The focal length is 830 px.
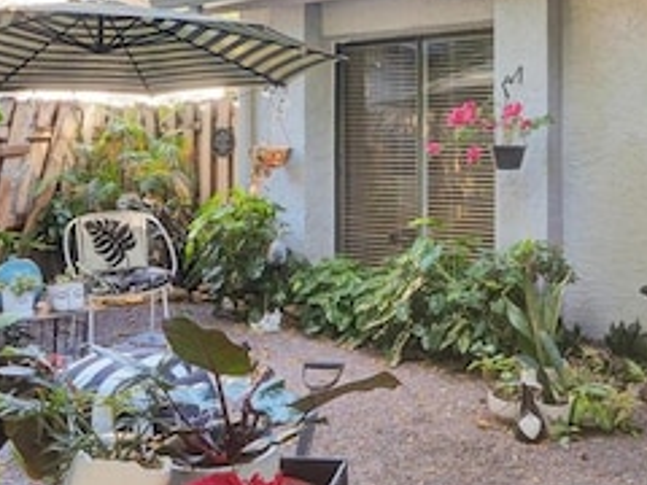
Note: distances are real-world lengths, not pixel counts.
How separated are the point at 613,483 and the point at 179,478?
249 centimetres

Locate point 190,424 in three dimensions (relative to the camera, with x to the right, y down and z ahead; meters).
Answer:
(-0.28, 0.40, 2.06)

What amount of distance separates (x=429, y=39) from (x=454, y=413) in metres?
3.26

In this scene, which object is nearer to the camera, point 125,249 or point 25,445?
point 25,445

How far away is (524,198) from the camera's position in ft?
19.3

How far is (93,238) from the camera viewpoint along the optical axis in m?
7.24

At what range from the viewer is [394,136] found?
276 inches

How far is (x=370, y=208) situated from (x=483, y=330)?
2.16m

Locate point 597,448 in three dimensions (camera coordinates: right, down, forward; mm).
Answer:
(1373, 1034, 4096)

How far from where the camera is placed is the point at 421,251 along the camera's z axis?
5975mm

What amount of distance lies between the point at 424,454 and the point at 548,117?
2592 millimetres

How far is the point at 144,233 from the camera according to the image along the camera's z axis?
7357 mm

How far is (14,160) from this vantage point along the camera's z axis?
25.6 ft

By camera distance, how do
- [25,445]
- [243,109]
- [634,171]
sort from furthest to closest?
[243,109] → [634,171] → [25,445]

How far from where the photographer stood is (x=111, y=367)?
149 inches

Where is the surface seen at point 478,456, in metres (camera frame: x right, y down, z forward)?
(0.78, 1.05, 4.16)

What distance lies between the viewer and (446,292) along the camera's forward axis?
225 inches

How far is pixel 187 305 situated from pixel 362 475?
4296 millimetres

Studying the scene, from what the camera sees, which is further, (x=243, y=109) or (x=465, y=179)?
(x=243, y=109)

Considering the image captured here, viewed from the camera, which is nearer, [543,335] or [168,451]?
[168,451]

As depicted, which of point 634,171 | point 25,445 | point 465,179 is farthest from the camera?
point 465,179

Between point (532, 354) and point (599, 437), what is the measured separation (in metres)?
0.76

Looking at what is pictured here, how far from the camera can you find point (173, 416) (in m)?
2.04
